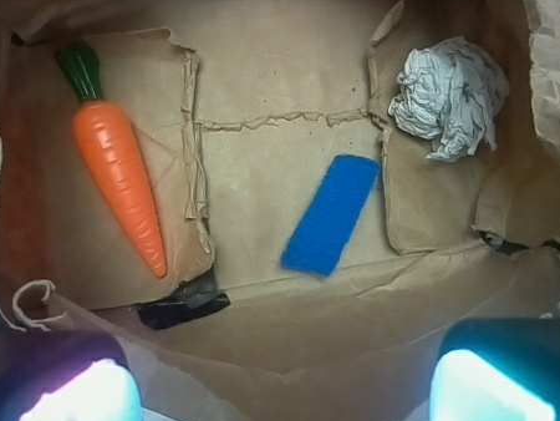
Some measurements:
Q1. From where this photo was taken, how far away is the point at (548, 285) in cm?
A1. about 14.7 cm

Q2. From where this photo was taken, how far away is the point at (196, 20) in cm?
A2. about 23.2 cm

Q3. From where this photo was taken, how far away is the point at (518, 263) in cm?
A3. about 18.4 cm

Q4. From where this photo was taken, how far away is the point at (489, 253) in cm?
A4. about 22.4 cm

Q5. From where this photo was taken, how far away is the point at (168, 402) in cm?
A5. about 11.3 cm

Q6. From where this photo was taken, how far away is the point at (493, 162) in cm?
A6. about 23.4 cm

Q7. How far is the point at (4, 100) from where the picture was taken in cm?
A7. about 20.4 cm

